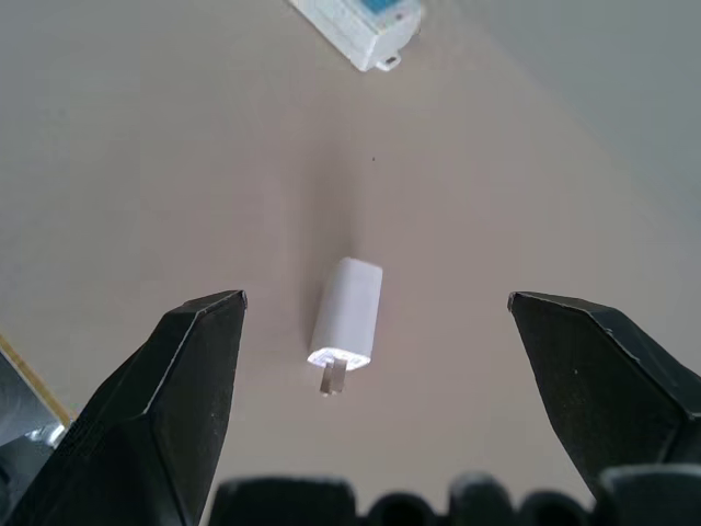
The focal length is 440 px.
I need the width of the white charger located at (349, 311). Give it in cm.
approx. 3.0 cm
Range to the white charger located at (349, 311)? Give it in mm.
approx. 210 mm
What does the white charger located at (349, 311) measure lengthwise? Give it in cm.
approx. 6.6 cm
